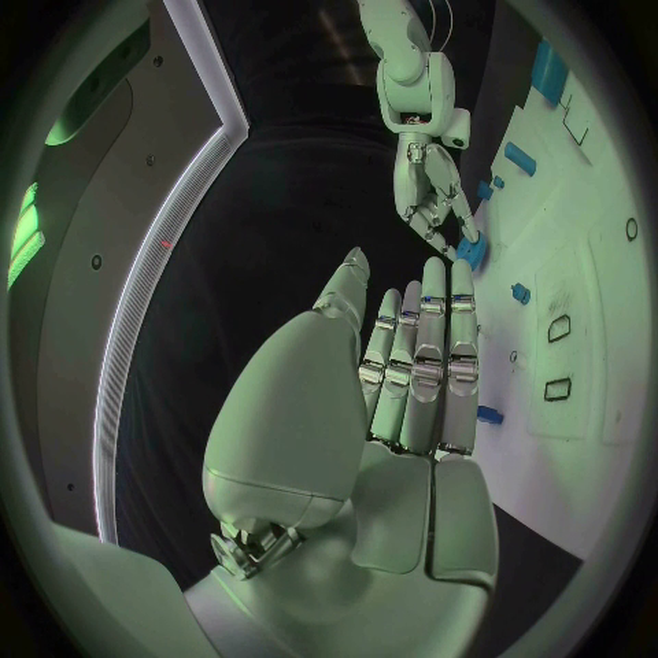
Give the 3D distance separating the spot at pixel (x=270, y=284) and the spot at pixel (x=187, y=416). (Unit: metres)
About 0.689 m apart.
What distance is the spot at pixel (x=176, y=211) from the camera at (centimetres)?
It's about 94.1 cm away.
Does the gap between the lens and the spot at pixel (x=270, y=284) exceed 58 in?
no
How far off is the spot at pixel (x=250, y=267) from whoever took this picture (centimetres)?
Looks like 83.3 cm.
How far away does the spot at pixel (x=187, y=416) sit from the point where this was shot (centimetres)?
Roughly 73.2 cm.
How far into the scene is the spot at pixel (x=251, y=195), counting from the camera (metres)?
I'd say 0.956 m.
